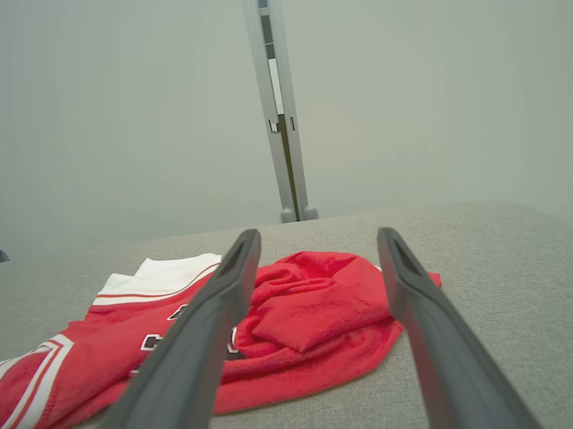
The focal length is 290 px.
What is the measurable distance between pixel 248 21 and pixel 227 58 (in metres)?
0.098

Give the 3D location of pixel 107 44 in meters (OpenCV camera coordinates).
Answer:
(-0.446, -0.425, 0.751)

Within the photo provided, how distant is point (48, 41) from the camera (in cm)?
75.6

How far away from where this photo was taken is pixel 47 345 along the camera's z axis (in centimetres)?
30.1

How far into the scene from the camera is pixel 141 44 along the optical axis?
2.447ft

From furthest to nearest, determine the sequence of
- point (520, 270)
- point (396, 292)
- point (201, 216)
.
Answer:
point (201, 216) → point (520, 270) → point (396, 292)

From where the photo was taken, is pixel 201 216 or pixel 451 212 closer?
pixel 451 212

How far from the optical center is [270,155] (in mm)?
834

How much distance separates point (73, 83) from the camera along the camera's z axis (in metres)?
0.793

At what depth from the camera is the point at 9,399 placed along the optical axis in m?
0.223

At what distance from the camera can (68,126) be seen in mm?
840

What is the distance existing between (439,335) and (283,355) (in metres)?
0.191

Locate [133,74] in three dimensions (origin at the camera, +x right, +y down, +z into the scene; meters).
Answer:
(-0.389, -0.358, 0.775)

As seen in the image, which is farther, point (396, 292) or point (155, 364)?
point (396, 292)

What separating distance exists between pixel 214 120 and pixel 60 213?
1.916 feet

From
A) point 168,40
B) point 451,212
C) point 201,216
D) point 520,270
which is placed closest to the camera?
point 520,270

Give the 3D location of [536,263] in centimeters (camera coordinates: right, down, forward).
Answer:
(28.6, 5.6, 31.3)

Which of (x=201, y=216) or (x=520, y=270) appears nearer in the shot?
(x=520, y=270)

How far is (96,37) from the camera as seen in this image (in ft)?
2.447

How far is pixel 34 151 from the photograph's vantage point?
87.4cm

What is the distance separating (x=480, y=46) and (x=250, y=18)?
553 mm

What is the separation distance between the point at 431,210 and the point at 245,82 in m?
0.558

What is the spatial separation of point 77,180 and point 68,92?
24.7 cm
